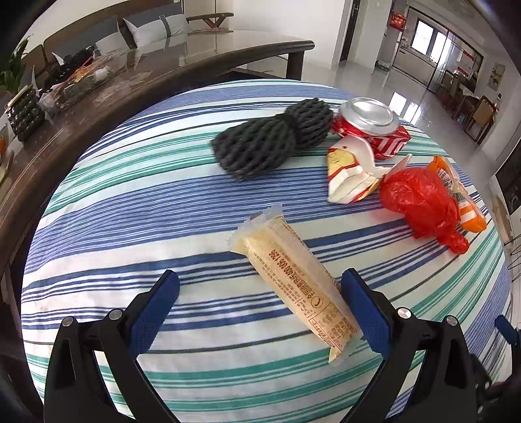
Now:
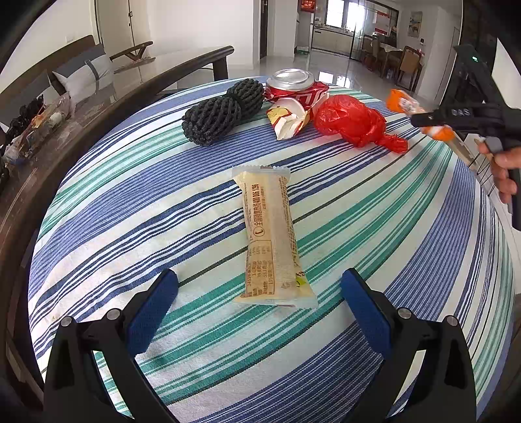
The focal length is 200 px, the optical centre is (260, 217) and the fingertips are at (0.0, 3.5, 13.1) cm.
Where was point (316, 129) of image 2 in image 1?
[380, 199]
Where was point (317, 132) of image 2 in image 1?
[379, 202]
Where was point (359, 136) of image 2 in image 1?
[425, 228]
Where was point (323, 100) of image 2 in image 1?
[402, 166]
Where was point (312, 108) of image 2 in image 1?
[384, 169]
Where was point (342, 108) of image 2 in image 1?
[420, 190]
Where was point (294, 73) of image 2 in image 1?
[377, 107]
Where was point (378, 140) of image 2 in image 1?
[442, 237]
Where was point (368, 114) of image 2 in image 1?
[446, 209]
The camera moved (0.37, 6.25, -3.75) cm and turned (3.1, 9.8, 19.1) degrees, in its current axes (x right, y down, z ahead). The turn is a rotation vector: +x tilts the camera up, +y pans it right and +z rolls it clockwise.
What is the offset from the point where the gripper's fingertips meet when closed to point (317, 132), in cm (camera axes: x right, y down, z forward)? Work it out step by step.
Same point in image 1: (379, 202)
Lens distortion: large, but it has little effect on this depth
With the camera's turn undone = (379, 202) rotated by (-3.1, -9.8, -19.1) degrees = (328, 184)
Parallax in y = 184 − 132 = 52 px
Pixels from centre = 184 − 217 = -33 px
Depth = (focal length × move down − pixels from centre × move ahead) ÷ parallax = (200 × 6.25 − (-33) × (-3.75)) ÷ 52 = (1250 − 123.75) ÷ 52 = 1126.25 ÷ 52 = 21.7 cm
Right of the camera ≈ 6.8 cm
Down from the camera ≈ -10.2 cm
From the fingertips = (right, down, depth) − fingertips = (6.8, -10.2, 21.7) − (0.0, 3.5, 13.1) = (6.8, -13.7, 8.6) cm
Between the fingers? no
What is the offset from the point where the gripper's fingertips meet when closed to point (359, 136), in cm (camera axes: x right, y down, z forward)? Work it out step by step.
Same point in image 1: (425, 228)
Lens distortion: too large to triangulate
Depth ≈ 18.4 cm
Right of the camera ≈ 10.8 cm
Down from the camera ≈ -8.8 cm
From the fingertips = (right, down, depth) − fingertips = (10.8, -8.8, 18.4) − (0.0, 3.5, 13.1) = (10.8, -12.3, 5.3) cm
Between the fingers? no
